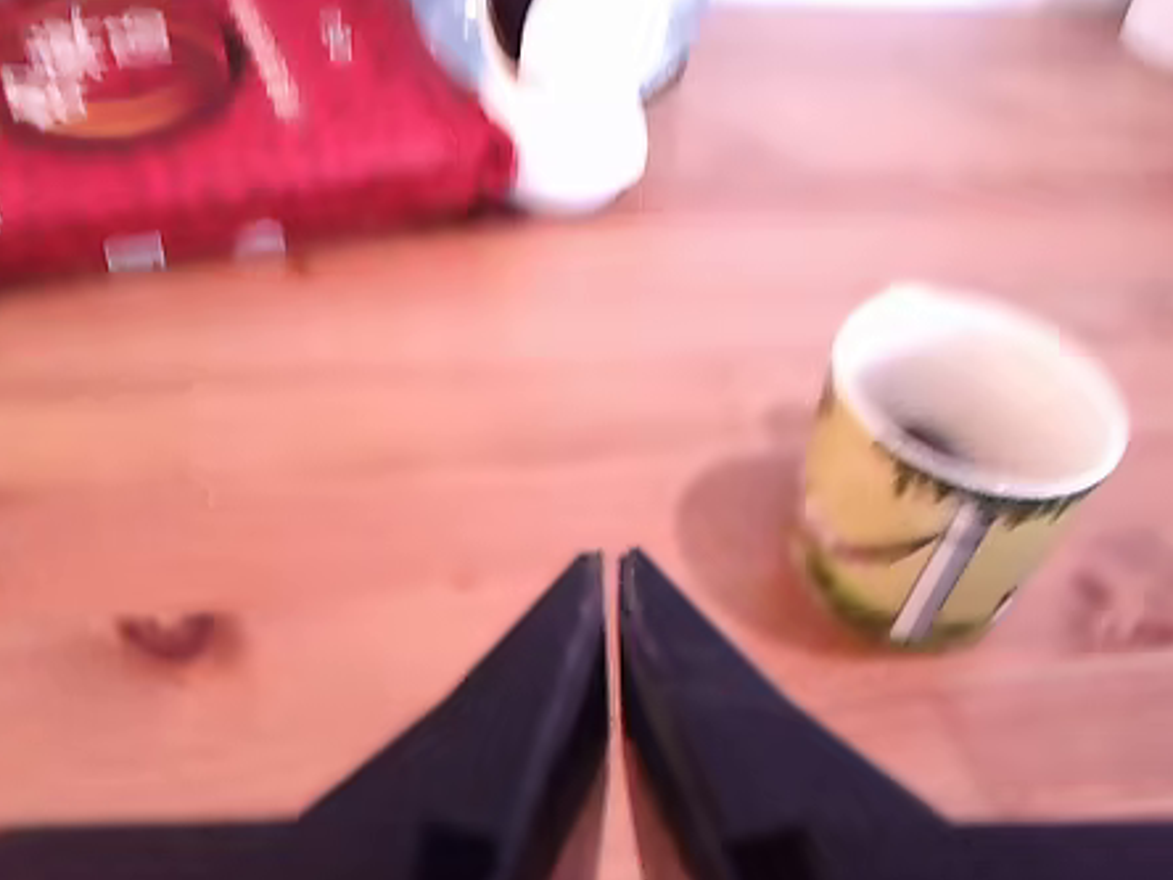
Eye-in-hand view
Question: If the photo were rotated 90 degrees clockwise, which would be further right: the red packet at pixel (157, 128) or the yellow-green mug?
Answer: the red packet

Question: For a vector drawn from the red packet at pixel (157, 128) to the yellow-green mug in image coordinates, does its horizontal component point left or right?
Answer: right

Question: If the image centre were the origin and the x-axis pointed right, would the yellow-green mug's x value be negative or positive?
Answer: positive

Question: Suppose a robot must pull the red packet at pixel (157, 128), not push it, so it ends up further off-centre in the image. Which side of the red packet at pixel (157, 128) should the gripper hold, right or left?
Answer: left

